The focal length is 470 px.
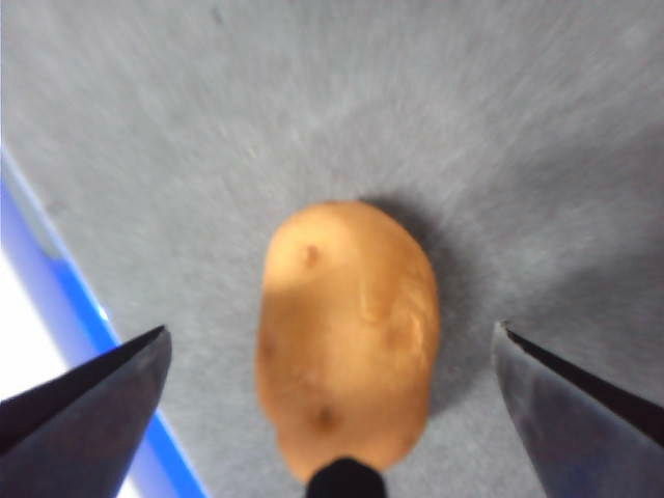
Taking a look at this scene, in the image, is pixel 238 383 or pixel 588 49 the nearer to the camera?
pixel 588 49

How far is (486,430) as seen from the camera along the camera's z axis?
190 mm

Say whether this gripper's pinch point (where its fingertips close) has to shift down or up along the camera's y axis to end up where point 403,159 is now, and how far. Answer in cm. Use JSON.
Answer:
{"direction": "up", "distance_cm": 6.1}

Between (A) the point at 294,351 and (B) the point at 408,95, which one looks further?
(B) the point at 408,95

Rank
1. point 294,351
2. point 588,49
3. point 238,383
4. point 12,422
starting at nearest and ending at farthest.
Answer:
point 12,422, point 294,351, point 588,49, point 238,383

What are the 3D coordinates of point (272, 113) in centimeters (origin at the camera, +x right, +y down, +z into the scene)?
(-2.8, -5.5, 19.3)

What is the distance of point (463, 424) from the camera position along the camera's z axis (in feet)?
0.628

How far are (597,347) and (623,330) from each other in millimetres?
11

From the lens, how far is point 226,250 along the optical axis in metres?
0.200

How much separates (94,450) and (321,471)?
48mm

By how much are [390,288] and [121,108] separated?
0.469ft

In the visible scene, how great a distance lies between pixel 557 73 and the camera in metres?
0.177

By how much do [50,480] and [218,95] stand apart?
0.155 m

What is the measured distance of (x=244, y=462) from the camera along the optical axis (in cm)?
20.6

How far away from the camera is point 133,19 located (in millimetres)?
199

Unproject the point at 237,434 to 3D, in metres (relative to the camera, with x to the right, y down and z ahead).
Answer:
(-0.045, 0.082, 0.205)

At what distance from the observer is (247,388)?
20.3 cm

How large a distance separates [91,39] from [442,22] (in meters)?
0.148

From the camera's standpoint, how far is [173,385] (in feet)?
0.680

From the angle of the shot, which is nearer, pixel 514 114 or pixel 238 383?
pixel 514 114

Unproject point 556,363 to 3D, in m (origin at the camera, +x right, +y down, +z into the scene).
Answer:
(0.050, 0.027, 0.109)

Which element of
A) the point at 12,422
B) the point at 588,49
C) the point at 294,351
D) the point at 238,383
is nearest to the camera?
the point at 12,422

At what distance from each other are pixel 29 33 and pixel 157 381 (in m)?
0.181

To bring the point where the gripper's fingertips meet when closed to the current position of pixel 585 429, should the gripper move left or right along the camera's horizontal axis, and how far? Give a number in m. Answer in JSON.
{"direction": "right", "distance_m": 0.049}

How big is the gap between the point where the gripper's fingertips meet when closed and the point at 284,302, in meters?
0.026

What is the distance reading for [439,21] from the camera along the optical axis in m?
0.182

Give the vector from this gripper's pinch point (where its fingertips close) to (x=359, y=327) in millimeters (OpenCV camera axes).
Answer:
(6, -2, 7)
